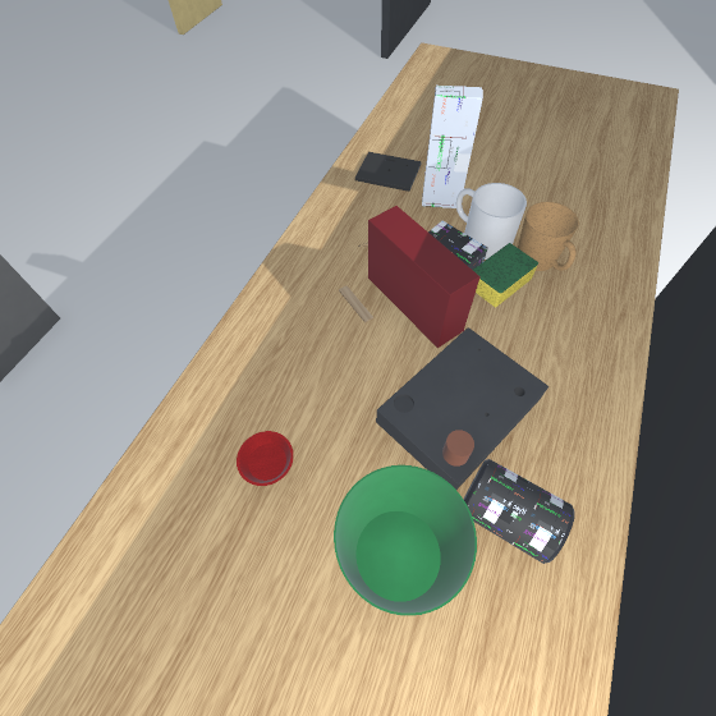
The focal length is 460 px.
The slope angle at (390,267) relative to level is 90°.
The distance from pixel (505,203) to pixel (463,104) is 17.6 cm.
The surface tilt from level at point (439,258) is 0°.
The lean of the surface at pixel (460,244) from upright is 90°.
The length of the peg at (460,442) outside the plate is 3.5 cm.
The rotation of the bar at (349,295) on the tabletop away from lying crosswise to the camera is 57°.
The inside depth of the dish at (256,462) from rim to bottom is 1.6 cm.
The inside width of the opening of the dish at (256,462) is 6.7 cm.
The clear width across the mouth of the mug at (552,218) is 7.9 cm.
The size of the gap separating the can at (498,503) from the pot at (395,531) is 2.4 cm.
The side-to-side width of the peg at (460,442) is 3.3 cm.
